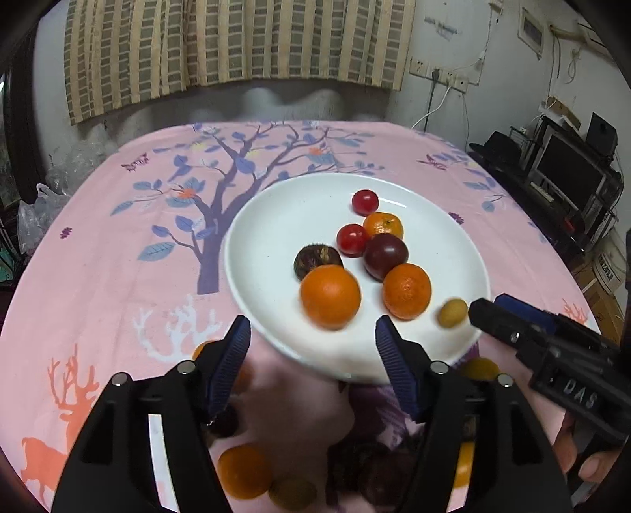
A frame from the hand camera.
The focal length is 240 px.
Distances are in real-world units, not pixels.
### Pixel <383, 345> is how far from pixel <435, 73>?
It comes to 120.1 cm.

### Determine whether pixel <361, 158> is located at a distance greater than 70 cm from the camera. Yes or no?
no

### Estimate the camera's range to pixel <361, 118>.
Maybe 91.2 cm.

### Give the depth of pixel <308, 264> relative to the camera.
19.8 cm.

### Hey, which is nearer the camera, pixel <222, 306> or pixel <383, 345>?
Pixel <383, 345>, it seems.

